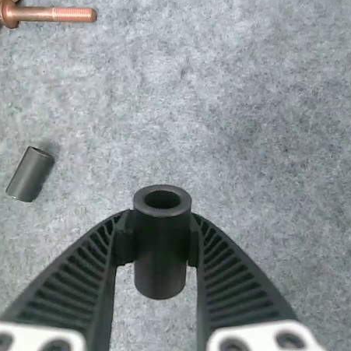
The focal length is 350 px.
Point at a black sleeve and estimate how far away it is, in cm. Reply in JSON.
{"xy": [159, 251], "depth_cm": 11.9}
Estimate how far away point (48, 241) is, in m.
0.237
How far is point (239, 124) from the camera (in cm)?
21.4
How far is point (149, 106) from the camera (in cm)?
23.0
